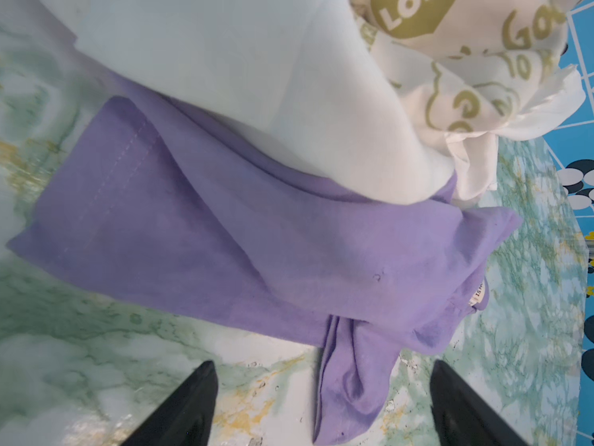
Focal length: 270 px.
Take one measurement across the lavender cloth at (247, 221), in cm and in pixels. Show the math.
Actual span: about 27.9 cm
Edges: (91, 122), (445, 347)
Apparent span = sqrt((445 - 91)^2 + (347 - 122)^2) = 419 px
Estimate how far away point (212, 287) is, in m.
0.149
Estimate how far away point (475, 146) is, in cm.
23.4
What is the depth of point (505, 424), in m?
0.066
